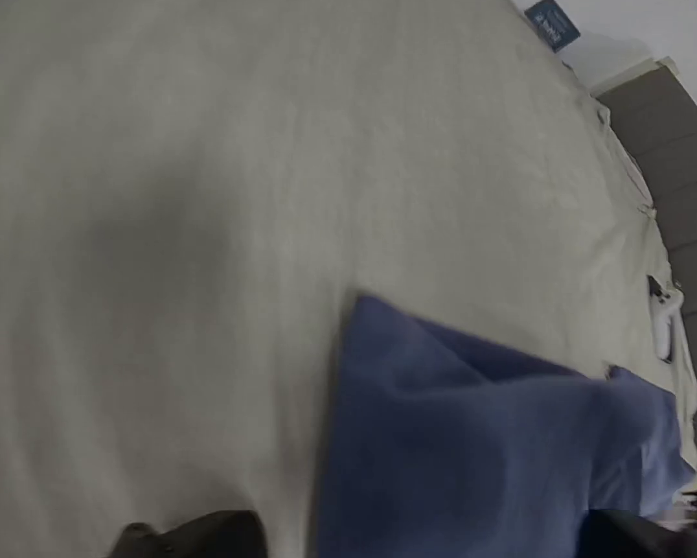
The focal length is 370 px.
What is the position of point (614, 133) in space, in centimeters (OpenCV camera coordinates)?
(64.9, -41.3, 73.9)

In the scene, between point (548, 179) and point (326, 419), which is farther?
point (548, 179)

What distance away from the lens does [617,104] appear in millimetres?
831

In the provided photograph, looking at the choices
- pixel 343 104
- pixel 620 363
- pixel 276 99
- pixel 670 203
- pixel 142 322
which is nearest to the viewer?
pixel 142 322

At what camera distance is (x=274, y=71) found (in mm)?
161

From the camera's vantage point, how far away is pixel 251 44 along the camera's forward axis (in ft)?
0.52

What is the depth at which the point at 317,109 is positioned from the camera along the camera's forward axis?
0.17 m

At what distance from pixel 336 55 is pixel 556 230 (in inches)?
9.29

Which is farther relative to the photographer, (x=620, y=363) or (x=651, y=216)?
(x=651, y=216)

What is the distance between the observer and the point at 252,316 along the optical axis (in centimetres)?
11.8

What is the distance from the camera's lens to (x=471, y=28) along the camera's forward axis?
1.223 feet

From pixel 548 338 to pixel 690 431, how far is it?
1.797ft

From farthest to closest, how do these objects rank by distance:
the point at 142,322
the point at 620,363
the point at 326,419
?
the point at 620,363 → the point at 326,419 → the point at 142,322

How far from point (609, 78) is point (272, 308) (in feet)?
4.46

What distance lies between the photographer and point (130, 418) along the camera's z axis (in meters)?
0.09

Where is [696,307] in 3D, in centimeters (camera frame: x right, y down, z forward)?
(69.2, 2.4, 51.1)

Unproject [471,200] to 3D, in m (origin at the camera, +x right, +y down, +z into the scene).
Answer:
(0.075, -0.051, 0.221)

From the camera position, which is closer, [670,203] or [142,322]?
[142,322]

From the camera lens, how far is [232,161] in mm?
133

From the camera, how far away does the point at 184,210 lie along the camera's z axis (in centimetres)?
11.6

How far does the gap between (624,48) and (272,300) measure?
1343mm

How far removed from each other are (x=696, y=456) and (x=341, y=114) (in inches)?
30.64

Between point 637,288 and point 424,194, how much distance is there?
45.1 centimetres
